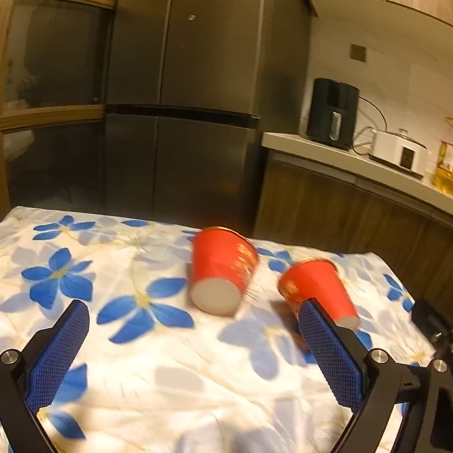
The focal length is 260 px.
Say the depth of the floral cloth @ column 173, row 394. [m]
It's roughly 0.167 metres from the lens.
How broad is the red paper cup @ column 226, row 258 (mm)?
Maybe 63 millimetres.
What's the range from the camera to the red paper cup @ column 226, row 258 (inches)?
10.0 inches.
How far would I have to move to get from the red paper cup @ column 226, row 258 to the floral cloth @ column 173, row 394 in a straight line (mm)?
Best guess: 139 millimetres.
